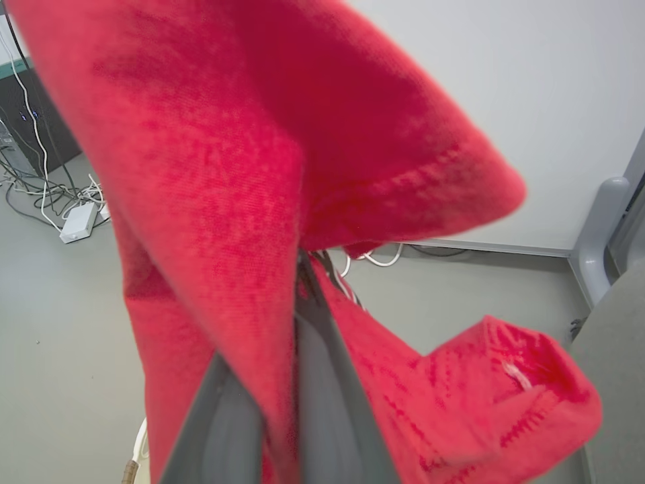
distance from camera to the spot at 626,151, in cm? roughly 54.5 centimetres
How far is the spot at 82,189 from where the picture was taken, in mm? roughly 1274 millimetres
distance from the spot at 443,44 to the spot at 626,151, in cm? roughly 33.7 centimetres
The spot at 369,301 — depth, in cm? roughly 73.3 centimetres
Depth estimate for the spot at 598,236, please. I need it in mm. roughly 644 millimetres
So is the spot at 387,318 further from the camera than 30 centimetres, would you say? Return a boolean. true
